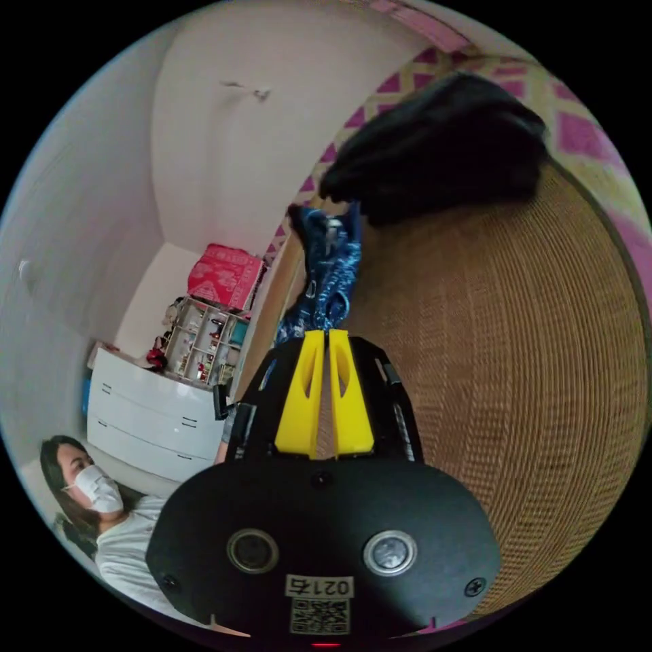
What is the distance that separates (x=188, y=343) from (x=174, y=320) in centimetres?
50.8

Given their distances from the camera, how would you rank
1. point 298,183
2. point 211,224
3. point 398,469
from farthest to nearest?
1. point 211,224
2. point 298,183
3. point 398,469

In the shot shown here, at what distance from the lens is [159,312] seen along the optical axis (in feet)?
9.604

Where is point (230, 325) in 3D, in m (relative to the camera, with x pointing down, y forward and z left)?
(-0.128, 3.512, 1.912)

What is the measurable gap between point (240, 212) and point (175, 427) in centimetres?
342.8

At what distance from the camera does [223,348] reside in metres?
3.373

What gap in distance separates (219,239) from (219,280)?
81.4cm

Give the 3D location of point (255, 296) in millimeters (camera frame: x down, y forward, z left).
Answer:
(-685, 3495, 1387)

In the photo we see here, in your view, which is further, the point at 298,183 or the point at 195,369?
the point at 195,369

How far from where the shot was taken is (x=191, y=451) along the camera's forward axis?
215.1 cm

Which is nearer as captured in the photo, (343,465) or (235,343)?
(343,465)

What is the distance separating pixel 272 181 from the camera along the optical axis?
6.276 ft

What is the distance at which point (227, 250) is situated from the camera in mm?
3275

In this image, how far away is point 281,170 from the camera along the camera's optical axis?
174.6cm

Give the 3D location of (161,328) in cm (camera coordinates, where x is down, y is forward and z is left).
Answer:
(-7.1, 289.6, 320.3)

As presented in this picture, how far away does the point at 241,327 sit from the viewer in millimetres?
3541

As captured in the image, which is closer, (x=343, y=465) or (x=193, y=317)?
(x=343, y=465)

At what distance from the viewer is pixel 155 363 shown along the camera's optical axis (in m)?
2.449

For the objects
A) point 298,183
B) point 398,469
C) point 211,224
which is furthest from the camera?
point 211,224

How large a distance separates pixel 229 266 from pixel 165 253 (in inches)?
73.28

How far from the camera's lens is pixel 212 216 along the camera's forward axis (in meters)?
2.504

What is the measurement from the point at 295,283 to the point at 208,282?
288.2 centimetres

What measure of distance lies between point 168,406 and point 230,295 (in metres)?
2.140
